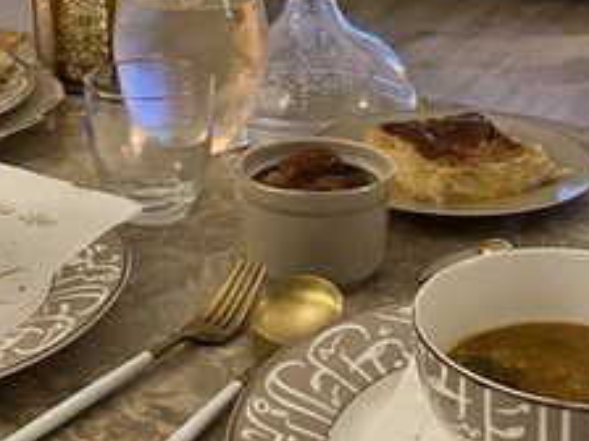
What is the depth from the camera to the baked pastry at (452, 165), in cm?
87.3
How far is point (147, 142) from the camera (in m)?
0.883
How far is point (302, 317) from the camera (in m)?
0.705
